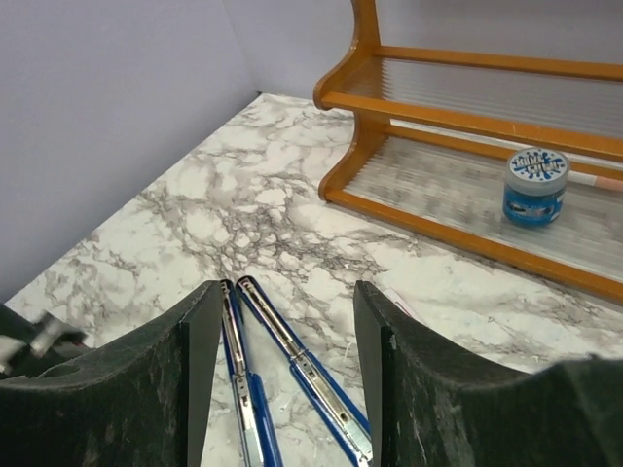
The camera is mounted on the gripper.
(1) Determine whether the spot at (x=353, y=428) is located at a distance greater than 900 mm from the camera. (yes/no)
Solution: no
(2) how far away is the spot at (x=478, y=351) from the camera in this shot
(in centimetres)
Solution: 43.8 cm
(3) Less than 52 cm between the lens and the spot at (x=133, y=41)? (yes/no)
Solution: no
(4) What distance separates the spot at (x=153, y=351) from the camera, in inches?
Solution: 3.3 in
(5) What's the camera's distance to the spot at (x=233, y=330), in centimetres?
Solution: 50.2 cm
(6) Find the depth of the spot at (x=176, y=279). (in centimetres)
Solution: 61.8 cm
